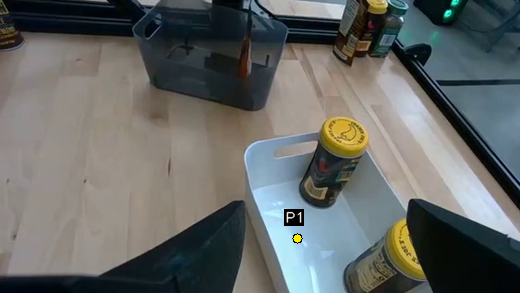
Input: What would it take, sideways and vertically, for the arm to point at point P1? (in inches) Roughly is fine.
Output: left 0 inches / down 6 inches
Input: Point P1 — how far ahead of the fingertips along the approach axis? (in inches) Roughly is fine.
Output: 8 inches
